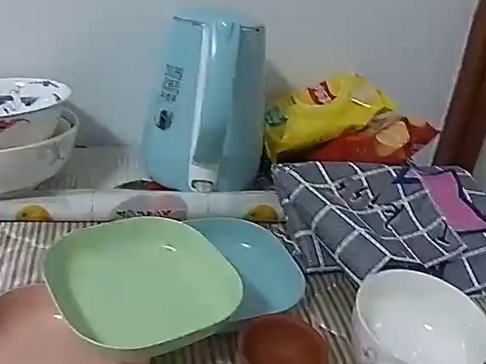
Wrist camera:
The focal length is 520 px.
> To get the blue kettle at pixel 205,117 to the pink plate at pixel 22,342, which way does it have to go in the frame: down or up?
down
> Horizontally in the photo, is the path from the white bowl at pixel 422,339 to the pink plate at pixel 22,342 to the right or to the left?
left
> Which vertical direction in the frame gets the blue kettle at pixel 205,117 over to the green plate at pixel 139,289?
down
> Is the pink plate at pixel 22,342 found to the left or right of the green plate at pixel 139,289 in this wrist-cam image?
left
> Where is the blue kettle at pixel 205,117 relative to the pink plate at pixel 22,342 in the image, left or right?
right
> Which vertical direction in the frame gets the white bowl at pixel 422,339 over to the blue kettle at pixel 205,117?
up
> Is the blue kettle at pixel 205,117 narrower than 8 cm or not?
No.
